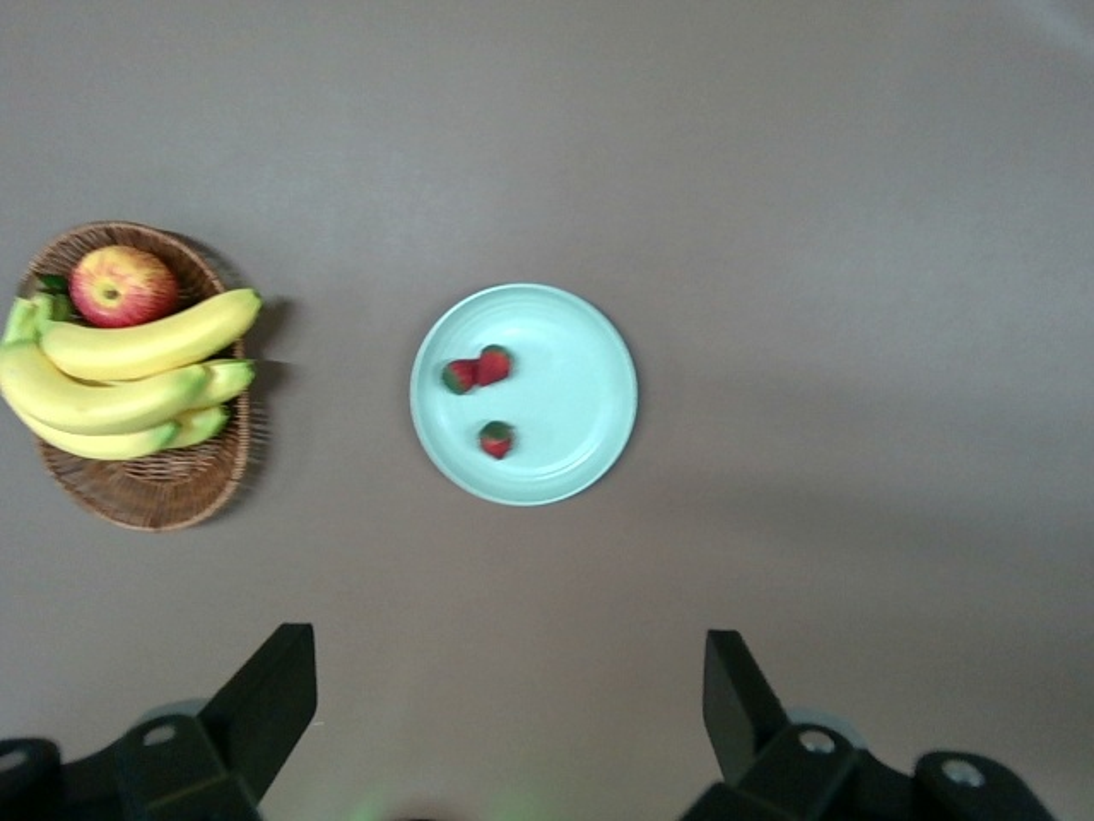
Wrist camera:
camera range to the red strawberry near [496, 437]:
59.3 centimetres.
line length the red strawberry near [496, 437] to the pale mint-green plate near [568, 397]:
7.4 centimetres.
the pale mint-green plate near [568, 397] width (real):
20.0 centimetres.
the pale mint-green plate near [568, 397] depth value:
60.2 centimetres.
